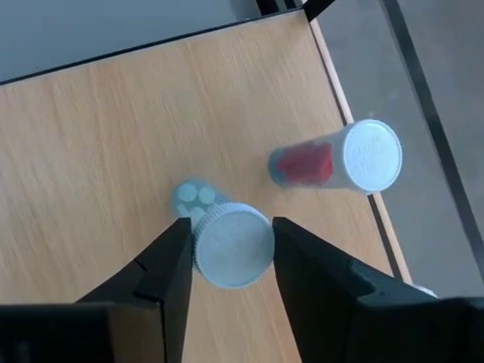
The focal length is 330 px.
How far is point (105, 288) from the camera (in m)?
0.062
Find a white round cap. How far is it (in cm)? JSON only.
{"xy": [373, 154], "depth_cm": 11.6}
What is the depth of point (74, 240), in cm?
14.5
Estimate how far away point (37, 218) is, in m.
0.141
